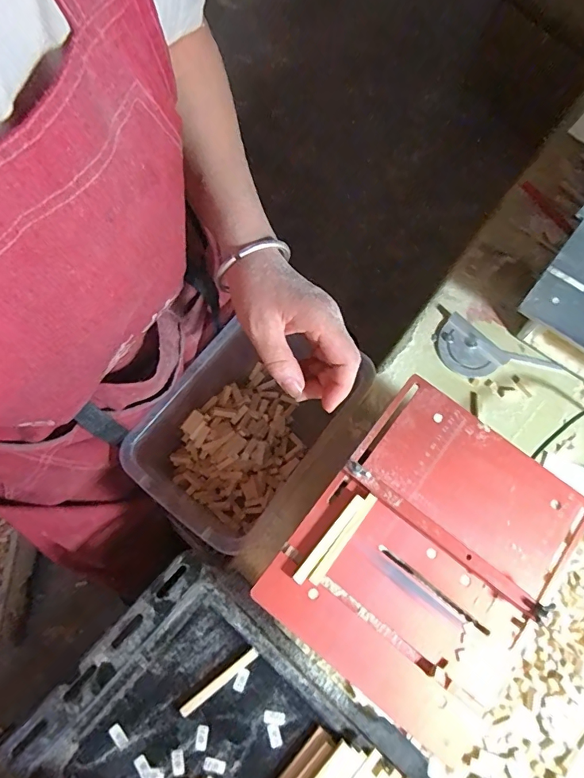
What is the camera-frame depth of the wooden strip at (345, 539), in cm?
37.1
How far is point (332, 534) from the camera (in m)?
0.369
